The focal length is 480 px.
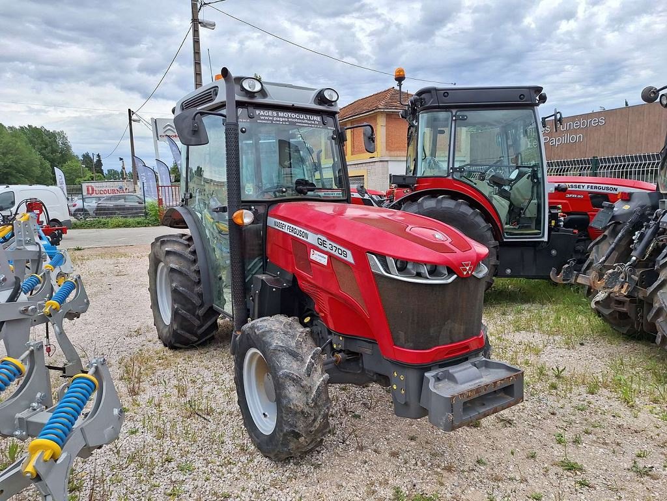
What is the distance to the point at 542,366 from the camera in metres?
4.17

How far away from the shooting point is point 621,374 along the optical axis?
13.1 feet

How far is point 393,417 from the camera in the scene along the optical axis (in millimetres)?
3391

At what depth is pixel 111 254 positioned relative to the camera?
12258mm

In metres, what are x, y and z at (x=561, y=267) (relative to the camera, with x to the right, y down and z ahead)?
(2.89, 0.21, 6.11)

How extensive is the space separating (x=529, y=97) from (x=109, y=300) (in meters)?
6.51

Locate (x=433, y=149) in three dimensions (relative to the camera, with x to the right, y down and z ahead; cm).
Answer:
(130, -131, 623)

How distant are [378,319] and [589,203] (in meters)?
5.88

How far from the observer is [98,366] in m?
2.38

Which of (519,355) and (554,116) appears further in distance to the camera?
(554,116)

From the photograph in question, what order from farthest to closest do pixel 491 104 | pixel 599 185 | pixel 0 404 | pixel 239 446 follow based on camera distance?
1. pixel 599 185
2. pixel 491 104
3. pixel 239 446
4. pixel 0 404

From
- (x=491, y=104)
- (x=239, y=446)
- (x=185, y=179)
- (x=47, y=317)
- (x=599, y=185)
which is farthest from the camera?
(x=599, y=185)

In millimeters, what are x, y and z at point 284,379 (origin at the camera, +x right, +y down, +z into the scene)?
(-261, 683, 2553)

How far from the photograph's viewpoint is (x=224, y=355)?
181 inches

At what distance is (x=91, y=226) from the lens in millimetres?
20797

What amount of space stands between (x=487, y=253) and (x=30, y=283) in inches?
151

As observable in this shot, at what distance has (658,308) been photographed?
3799mm

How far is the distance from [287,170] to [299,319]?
1144mm

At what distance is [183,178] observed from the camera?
473 cm

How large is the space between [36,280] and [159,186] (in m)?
17.0

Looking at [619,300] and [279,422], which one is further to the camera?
[619,300]

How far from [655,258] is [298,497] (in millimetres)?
3764

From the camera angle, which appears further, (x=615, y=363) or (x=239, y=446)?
(x=615, y=363)
